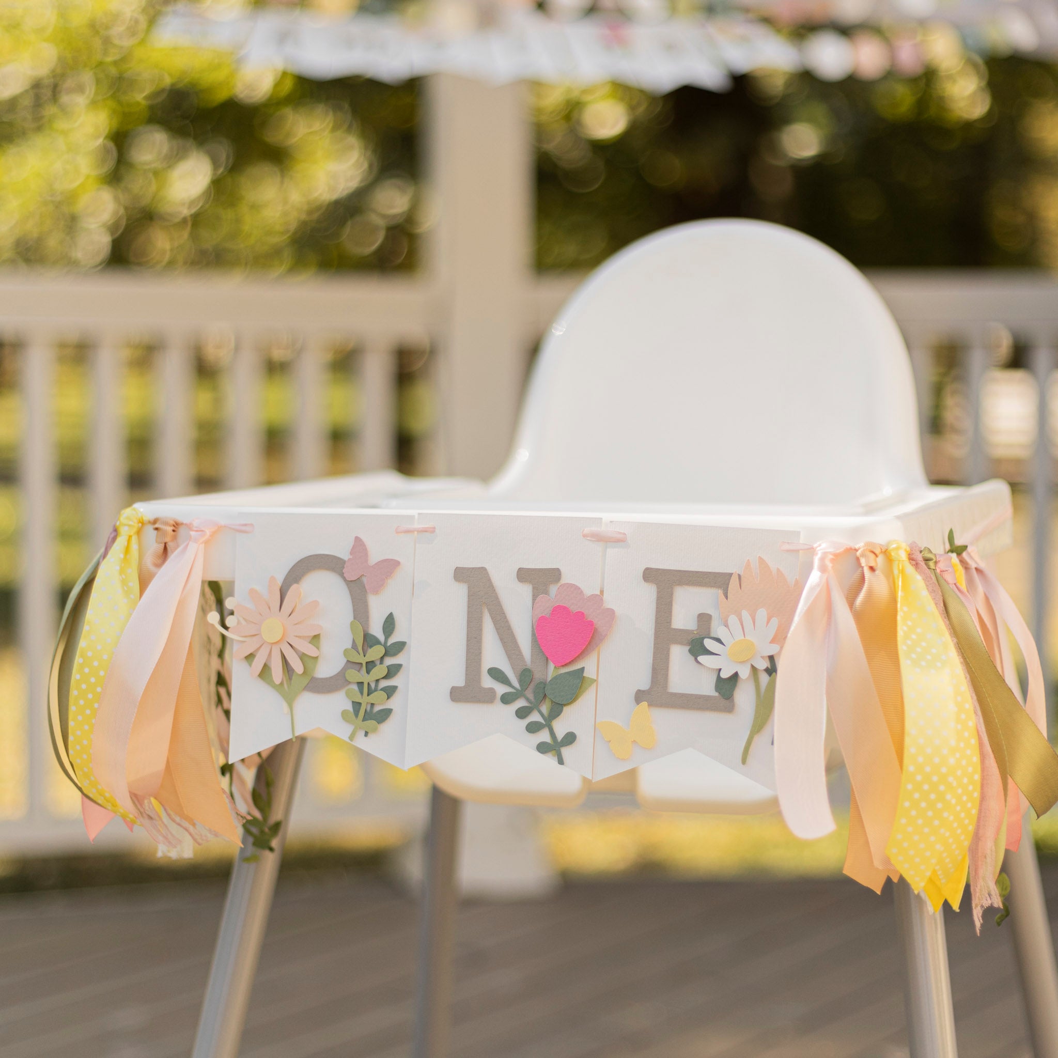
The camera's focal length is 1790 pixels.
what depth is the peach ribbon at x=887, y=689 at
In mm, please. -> 1119 mm
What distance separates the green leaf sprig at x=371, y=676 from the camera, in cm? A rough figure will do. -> 119 cm
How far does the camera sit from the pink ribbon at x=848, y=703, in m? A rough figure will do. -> 1.11 m
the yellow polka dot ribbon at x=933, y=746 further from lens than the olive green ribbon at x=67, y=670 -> no
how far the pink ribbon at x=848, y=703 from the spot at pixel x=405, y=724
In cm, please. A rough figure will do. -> 29 cm
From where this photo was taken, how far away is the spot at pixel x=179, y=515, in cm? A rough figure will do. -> 123 cm
